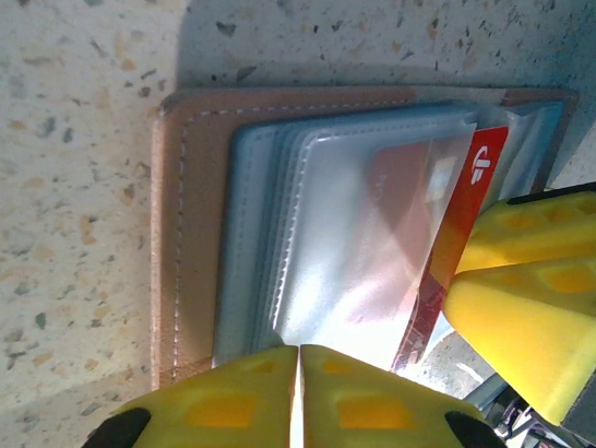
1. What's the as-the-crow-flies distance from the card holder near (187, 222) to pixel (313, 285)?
roughly 1.2 in
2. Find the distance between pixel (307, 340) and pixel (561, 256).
It comes to 3.5 in.
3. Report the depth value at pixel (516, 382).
About 4.5 in from the camera.
